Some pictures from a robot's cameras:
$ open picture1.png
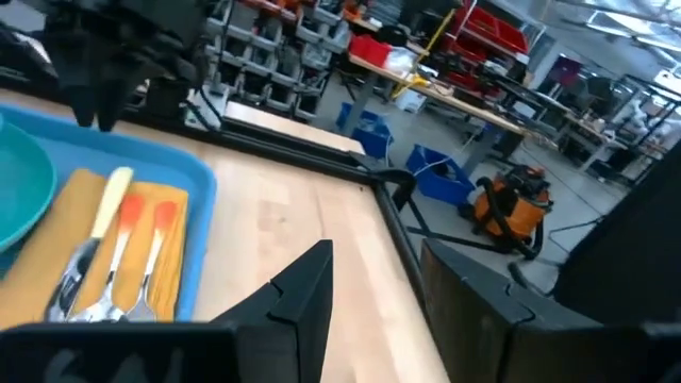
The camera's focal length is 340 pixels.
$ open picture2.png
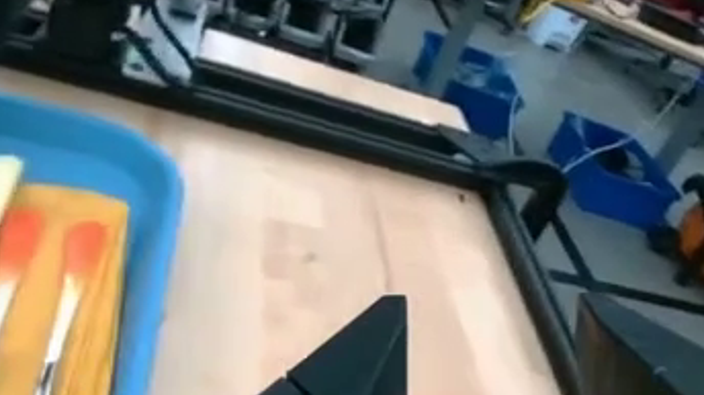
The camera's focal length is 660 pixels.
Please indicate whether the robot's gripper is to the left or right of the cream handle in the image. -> right
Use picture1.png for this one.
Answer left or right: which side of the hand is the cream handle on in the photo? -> left
